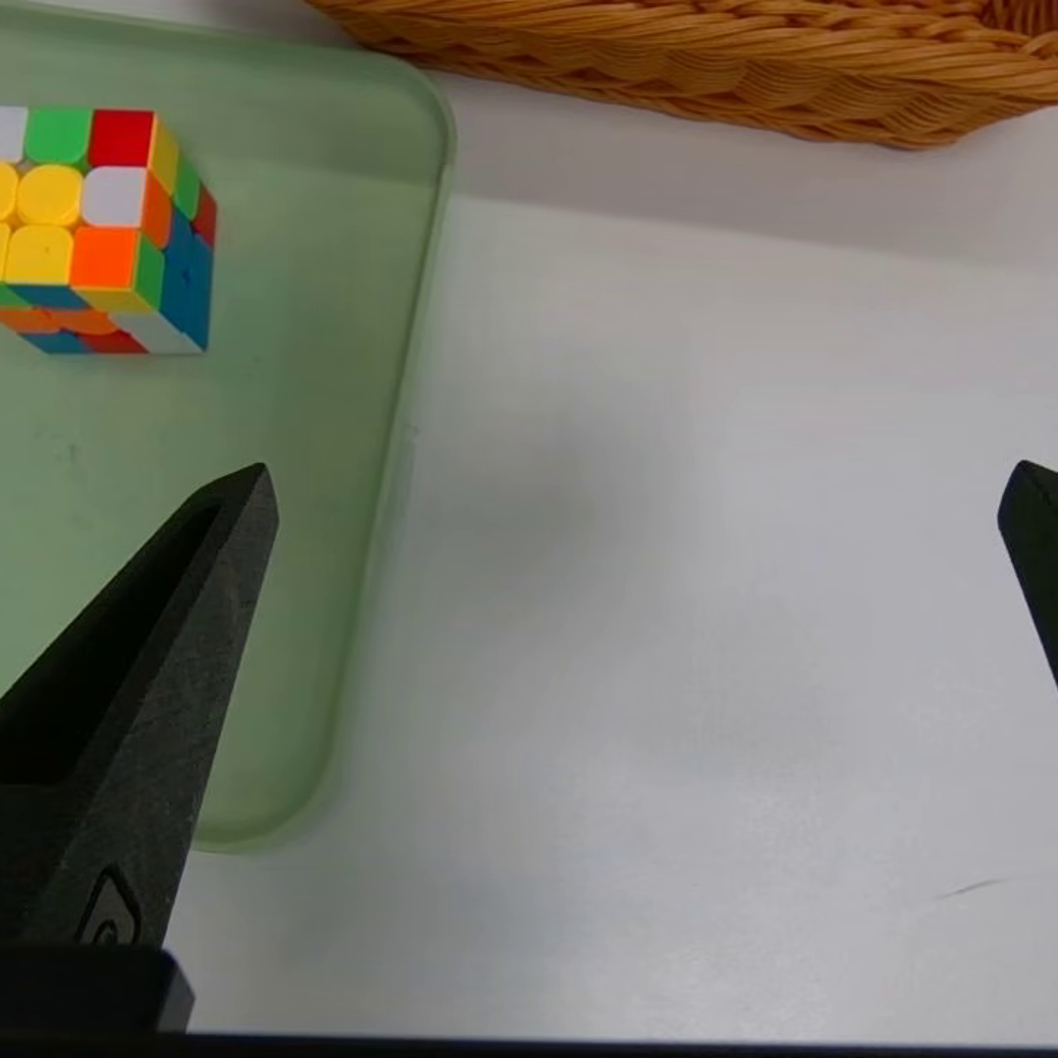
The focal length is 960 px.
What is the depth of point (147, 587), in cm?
9.5
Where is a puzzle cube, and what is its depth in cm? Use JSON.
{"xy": [84, 207], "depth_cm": 26.9}
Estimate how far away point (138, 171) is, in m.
0.27
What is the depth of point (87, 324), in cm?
29.3
